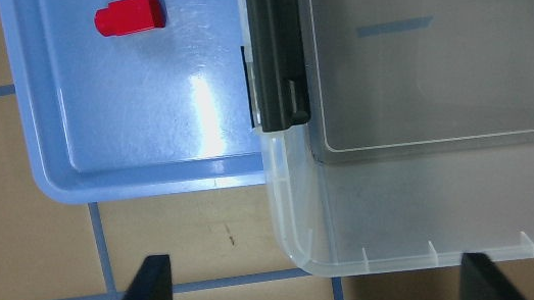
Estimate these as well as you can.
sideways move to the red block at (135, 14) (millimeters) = left: 148
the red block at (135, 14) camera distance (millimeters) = 435
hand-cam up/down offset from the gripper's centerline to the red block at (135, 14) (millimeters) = up: 96
